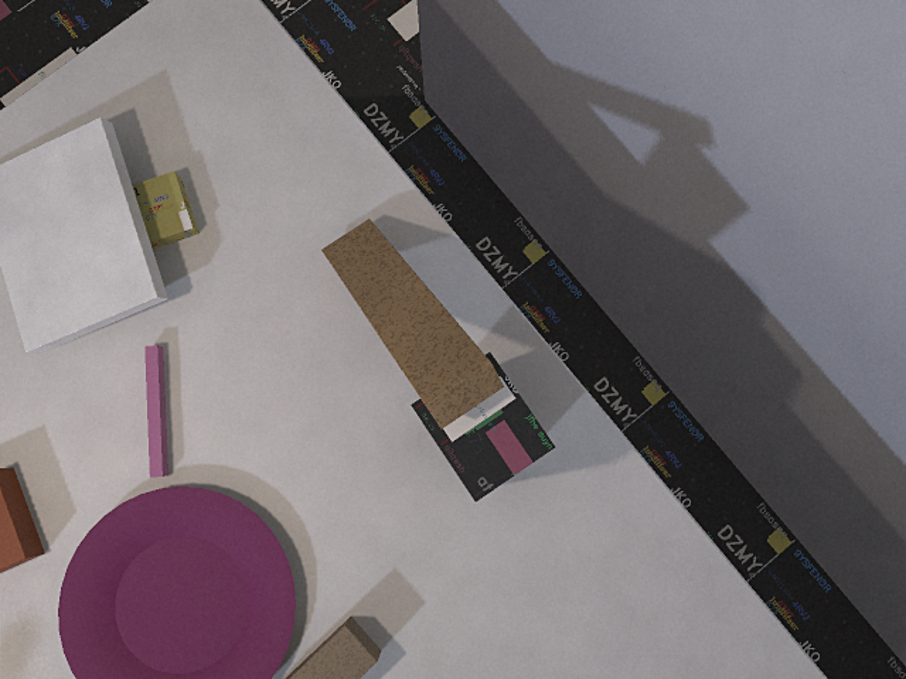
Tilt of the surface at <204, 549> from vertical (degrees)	90
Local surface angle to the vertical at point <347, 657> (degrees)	90
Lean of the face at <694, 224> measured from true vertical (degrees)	0
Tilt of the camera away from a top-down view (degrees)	8
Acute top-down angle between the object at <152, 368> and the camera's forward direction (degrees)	6
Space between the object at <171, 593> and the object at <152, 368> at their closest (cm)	0.9
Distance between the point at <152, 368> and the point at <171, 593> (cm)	18.3
